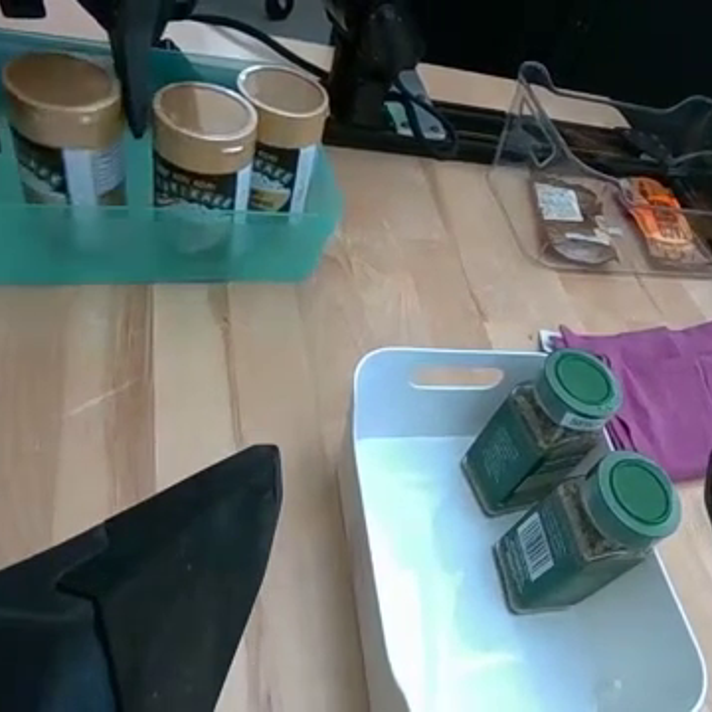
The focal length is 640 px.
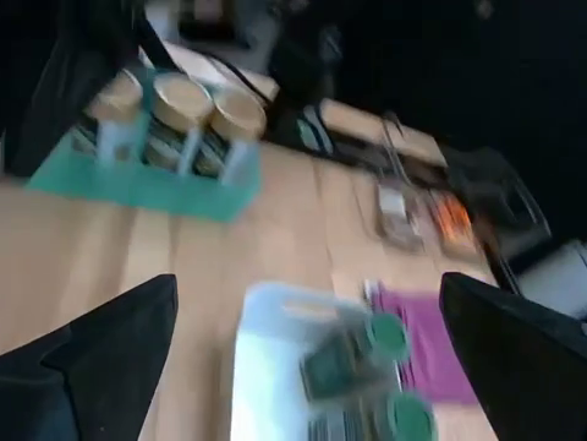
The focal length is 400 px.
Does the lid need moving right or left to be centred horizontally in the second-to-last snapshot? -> Left
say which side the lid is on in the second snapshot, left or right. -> Right
